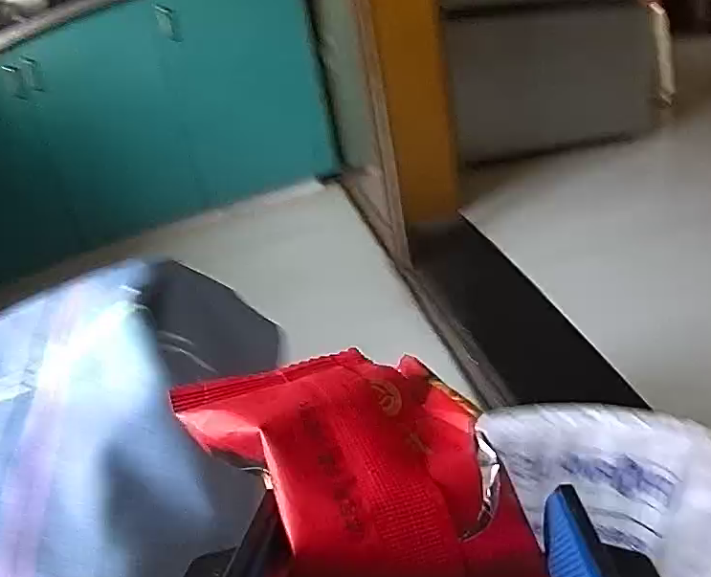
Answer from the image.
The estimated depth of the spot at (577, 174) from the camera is 1642 mm.
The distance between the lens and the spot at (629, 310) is 1068 mm.
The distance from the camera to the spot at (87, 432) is 289 mm.
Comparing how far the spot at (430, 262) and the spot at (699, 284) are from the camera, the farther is the spot at (430, 262).
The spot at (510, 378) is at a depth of 969 mm.
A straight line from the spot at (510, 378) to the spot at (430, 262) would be 441 mm long.
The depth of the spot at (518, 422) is 260 mm.
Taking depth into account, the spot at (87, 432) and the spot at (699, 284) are 1183 mm apart.
